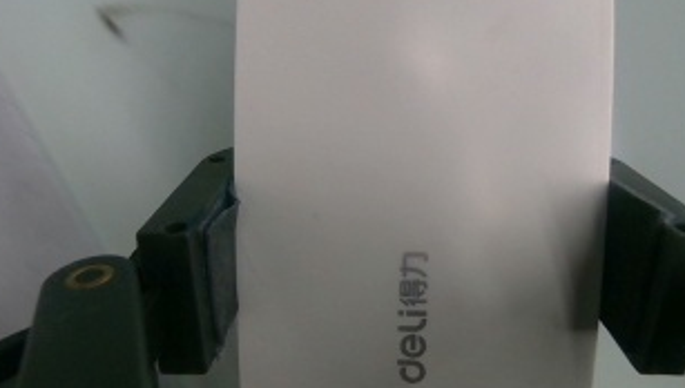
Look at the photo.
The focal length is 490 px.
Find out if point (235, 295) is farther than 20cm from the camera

No.

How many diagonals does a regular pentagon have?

A regular pentagon has five diagonals.

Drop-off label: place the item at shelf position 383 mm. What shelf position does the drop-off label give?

383 mm

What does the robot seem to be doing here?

It seems to be holding a pale, smooth object over a light surface that has a dark mark on it.

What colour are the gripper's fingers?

Black

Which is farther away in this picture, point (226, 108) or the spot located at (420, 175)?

point (226, 108)

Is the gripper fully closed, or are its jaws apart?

Open, with its jaws apart around an object

